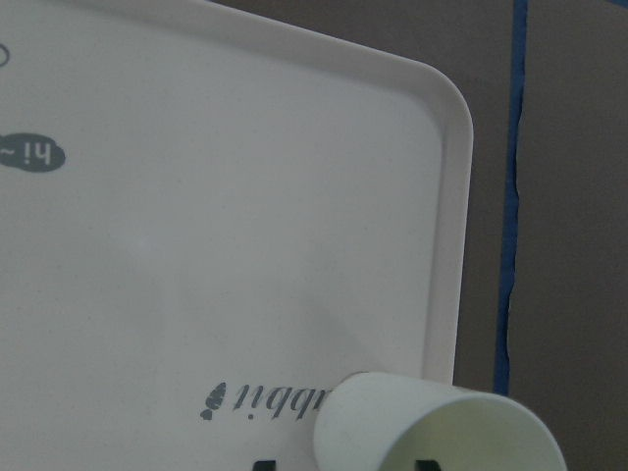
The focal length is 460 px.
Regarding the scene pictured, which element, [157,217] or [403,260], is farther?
[403,260]

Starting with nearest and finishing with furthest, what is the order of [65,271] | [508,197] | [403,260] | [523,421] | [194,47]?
1. [523,421]
2. [65,271]
3. [194,47]
4. [403,260]
5. [508,197]

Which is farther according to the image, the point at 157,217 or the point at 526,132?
the point at 526,132

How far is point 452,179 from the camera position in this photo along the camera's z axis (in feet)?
0.796

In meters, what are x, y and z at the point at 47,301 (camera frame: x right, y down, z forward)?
(-0.110, 0.026, 0.188)

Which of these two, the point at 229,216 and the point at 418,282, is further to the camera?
the point at 418,282

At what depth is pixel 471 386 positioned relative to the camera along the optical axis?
0.242m

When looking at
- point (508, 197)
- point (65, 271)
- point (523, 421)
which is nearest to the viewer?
point (523, 421)

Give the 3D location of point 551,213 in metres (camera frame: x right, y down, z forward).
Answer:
(0.139, -0.014, 0.266)

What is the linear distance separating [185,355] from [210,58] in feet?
0.452

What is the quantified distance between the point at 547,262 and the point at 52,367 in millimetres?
256

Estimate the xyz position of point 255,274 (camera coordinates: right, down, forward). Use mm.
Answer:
(-27, 17, 213)

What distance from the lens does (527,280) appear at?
0.845ft

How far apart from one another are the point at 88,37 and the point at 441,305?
209 millimetres

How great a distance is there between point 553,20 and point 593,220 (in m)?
0.125

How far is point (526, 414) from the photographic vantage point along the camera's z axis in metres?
0.155

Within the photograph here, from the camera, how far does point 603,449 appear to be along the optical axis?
10.36 inches

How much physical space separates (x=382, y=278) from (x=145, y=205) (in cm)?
11.8

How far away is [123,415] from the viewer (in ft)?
0.631

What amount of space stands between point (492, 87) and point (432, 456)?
7.85 inches

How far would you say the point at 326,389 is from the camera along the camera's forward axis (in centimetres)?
21.8

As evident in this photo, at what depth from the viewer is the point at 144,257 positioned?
0.656 feet

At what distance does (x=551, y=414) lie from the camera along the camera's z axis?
255mm
